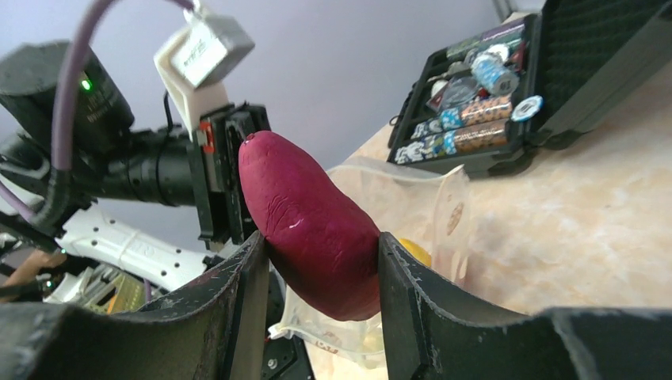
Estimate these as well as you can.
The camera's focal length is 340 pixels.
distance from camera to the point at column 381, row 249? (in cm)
Roughly 12.9 cm
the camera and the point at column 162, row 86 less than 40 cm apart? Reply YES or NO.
NO
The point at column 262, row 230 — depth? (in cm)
Roughly 13.1 cm
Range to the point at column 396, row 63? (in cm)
Roughly 75.7 cm
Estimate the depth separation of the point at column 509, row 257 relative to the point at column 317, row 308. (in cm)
Roughly 25.3 cm
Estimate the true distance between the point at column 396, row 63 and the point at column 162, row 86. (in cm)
Roughly 48.3 cm
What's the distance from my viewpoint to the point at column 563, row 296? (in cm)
Roughly 33.6 cm
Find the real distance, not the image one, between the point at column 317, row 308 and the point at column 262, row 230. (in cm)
Roughly 4.0 cm
